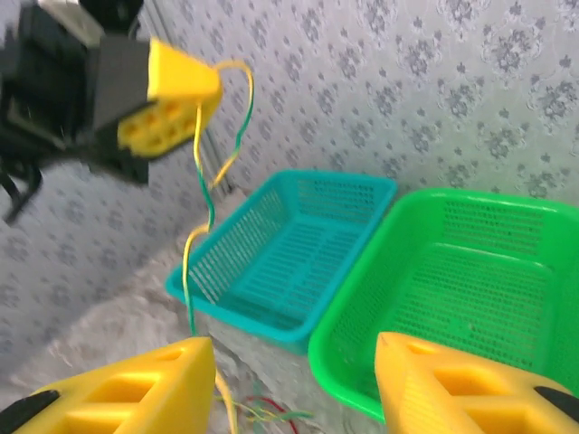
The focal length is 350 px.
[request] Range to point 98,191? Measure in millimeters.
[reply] 732
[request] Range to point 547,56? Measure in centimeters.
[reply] 42.4
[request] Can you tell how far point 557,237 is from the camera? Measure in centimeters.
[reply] 48.3
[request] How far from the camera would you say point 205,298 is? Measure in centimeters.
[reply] 59.9
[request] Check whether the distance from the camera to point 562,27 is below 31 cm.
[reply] No.
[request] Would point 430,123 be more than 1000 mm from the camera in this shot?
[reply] No.
